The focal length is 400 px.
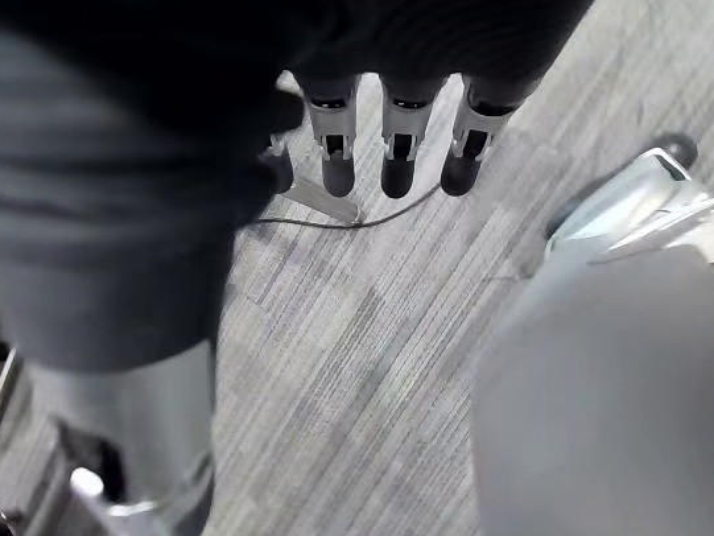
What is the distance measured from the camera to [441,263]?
619 millimetres

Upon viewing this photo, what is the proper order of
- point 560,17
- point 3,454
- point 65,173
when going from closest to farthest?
point 65,173 < point 560,17 < point 3,454

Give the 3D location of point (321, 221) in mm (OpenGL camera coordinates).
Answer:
(-61, 80, -678)

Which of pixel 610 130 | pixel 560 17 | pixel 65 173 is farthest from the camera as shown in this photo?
pixel 610 130

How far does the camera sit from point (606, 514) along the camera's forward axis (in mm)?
170

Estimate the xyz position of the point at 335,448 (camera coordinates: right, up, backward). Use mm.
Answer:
(-36, -300, -662)

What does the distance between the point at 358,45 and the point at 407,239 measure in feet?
1.863

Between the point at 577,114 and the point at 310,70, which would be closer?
the point at 310,70

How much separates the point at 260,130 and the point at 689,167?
25.91 inches

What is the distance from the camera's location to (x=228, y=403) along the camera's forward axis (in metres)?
0.724

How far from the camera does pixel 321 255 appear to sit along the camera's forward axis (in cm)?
67.9

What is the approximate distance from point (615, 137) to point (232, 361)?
69.7cm

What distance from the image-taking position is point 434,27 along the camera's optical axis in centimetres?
7.3

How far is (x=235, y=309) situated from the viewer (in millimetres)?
728

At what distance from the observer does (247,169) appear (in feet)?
0.192

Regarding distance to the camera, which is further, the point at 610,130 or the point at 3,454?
the point at 3,454

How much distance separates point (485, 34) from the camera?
0.251ft

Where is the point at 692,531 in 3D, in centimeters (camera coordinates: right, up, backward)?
(12.1, -9.5, -14.4)

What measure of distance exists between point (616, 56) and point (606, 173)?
167mm

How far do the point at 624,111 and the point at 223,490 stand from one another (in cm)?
88.9

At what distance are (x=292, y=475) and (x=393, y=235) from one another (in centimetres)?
44.8

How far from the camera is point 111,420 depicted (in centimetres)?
6.4
